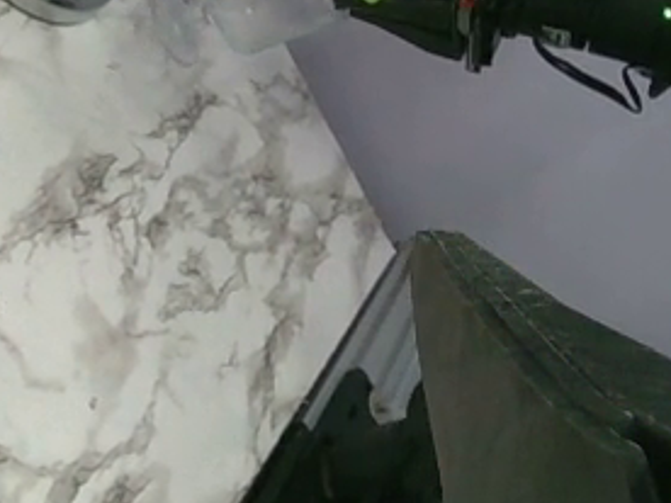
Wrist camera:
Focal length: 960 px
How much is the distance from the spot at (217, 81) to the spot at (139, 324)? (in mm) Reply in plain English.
In the real scene, the spot at (217, 81) and the spot at (139, 324) are separated by 233 mm, point to point.
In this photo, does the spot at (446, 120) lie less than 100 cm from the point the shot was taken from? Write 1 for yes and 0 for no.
1
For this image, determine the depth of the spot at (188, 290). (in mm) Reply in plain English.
The spot at (188, 290) sits 591 mm from the camera.
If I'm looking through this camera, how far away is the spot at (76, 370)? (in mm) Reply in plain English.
The camera sees the spot at (76, 370) at a depth of 487 mm.
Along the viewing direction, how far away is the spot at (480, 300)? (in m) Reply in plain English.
Seen from the camera, the spot at (480, 300) lies at a depth of 0.113 m.
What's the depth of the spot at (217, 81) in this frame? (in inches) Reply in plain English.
The spot at (217, 81) is at a depth of 27.6 in.
